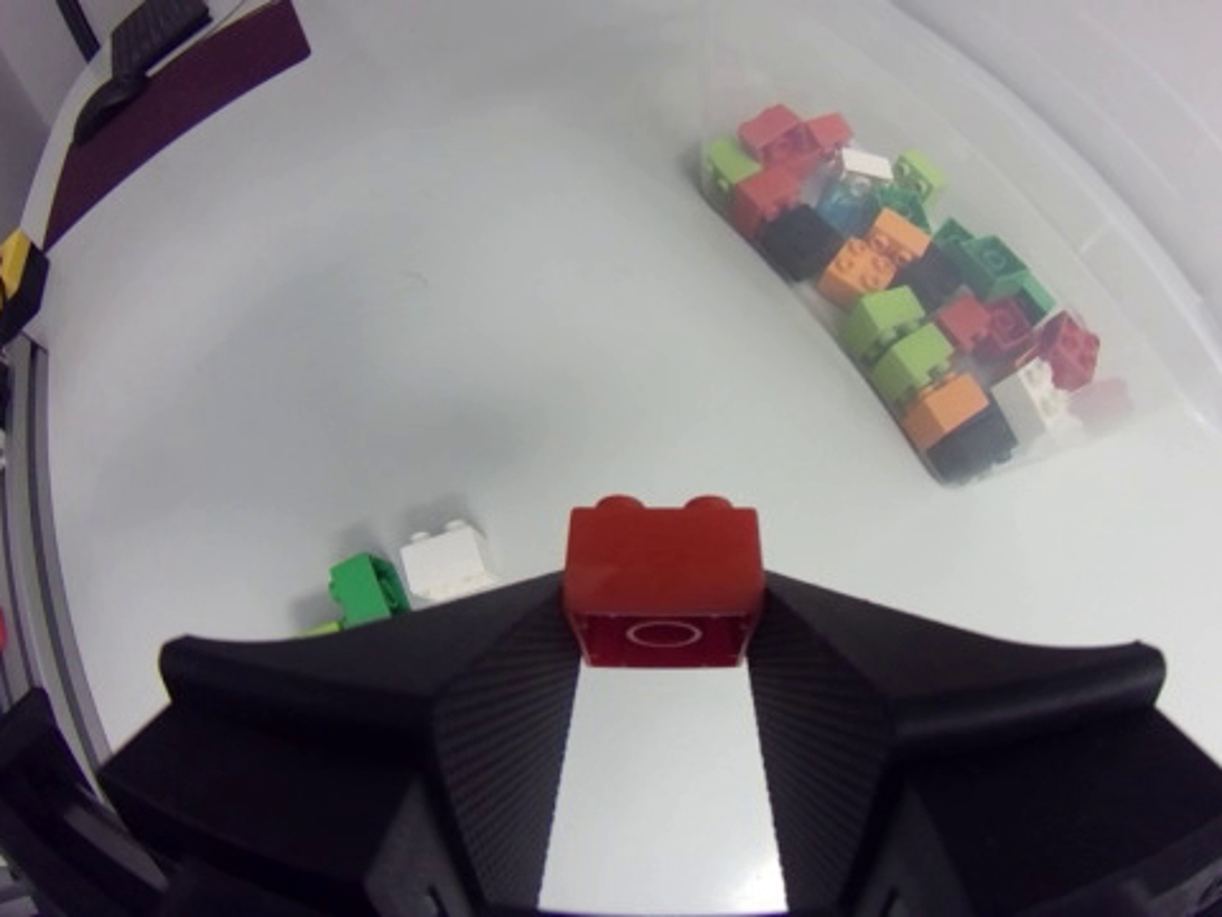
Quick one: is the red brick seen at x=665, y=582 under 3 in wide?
Yes
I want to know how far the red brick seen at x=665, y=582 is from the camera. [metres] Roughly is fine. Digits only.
0.09
